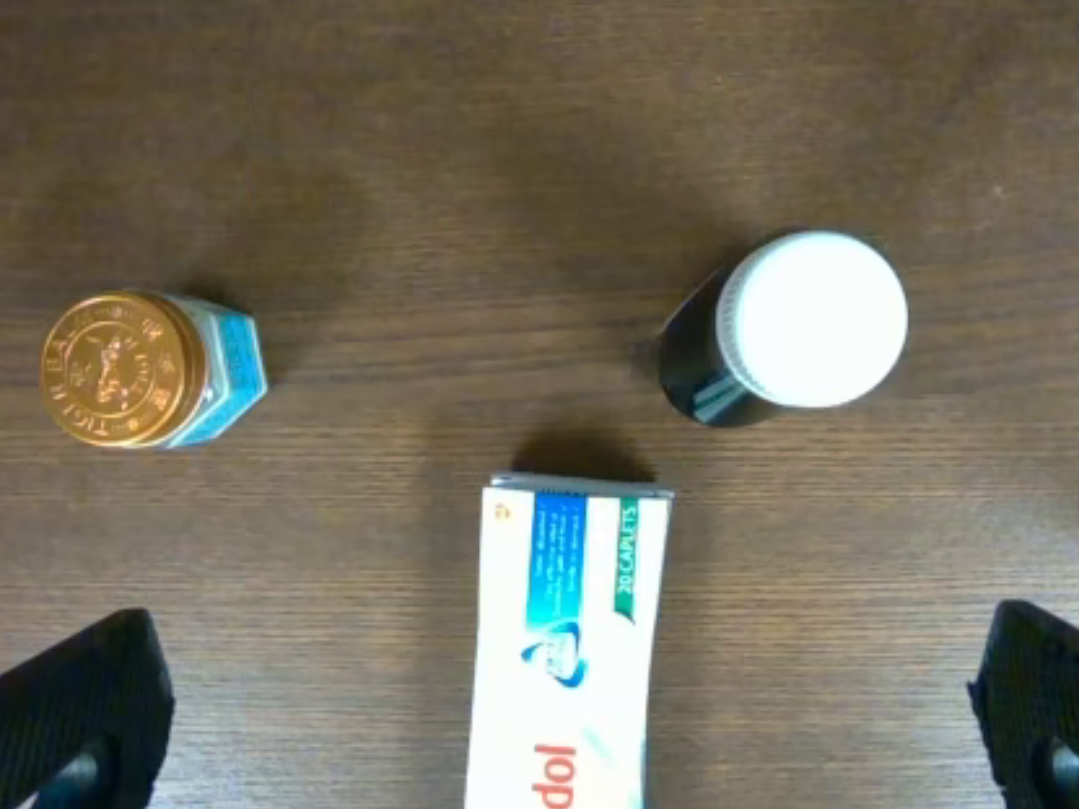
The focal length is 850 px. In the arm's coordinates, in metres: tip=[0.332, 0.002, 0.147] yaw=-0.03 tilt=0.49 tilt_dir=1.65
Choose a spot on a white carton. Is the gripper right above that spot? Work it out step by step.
White carton: at (569, 530)
Going straight down, the gripper lands at: (604, 497)
Gap right in the image: about -0.009 m
Gap up in the image: about -0.009 m
Image right, in the arm's axes = (cos(yaw), sin(yaw)) = (cos(-0.03), sin(-0.03)) = (1.000, -0.030)
Image up, in the arm's axes = (-sin(yaw), cos(yaw)) = (0.030, 1.000)
Move = gap right * image right + gap up * image up = -0.009 * (1.000, -0.030) + (-0.009) * (0.030, 1.000) = (-0.009, -0.009) m
Goal = tip + move = (0.332, 0.002) + (-0.009, -0.009) = (0.323, -0.007) m
Length of the move = sqrt((-0.009)^2 + (-0.009)^2) = 0.013 m
Lined up (within 0.02 m)? 0.013 < 0.02, so yes
